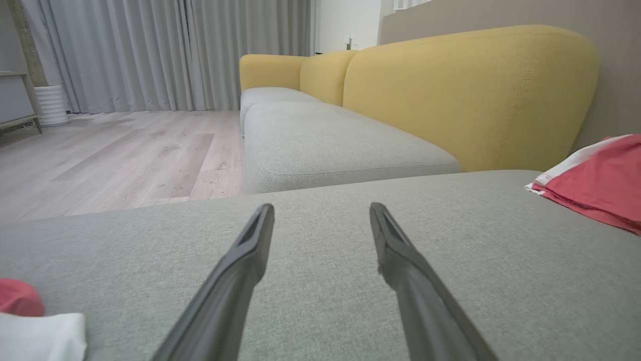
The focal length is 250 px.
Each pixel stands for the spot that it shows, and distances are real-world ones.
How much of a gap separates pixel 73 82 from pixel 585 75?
416.0 cm

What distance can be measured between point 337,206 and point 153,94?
358.4 centimetres

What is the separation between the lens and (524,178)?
1.489 ft

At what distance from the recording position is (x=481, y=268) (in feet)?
0.68

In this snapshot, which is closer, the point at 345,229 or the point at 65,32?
the point at 345,229

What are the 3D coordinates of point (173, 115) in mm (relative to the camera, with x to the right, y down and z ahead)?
(-1708, -886, 2812)

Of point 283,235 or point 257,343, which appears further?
point 283,235

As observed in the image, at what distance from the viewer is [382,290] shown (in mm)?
183

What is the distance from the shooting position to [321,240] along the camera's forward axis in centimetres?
23.6

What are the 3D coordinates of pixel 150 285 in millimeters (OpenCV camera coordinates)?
(-128, 71, 181)

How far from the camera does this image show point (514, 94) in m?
0.58

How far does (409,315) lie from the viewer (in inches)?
2.67

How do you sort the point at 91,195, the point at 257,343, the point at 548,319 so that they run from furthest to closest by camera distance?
the point at 91,195 → the point at 548,319 → the point at 257,343

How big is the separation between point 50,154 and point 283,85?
192.7 cm

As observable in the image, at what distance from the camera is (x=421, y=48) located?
2.900ft

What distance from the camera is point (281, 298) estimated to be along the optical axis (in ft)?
0.57

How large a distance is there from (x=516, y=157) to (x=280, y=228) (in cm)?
68.1

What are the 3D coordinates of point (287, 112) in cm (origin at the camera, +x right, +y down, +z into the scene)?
(-14.2, -34.7, 106.7)

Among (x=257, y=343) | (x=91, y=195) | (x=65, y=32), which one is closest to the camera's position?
(x=257, y=343)

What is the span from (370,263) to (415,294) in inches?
5.79

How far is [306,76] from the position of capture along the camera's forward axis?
229.6cm

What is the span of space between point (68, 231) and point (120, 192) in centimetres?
109.4

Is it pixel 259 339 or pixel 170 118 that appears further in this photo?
pixel 170 118
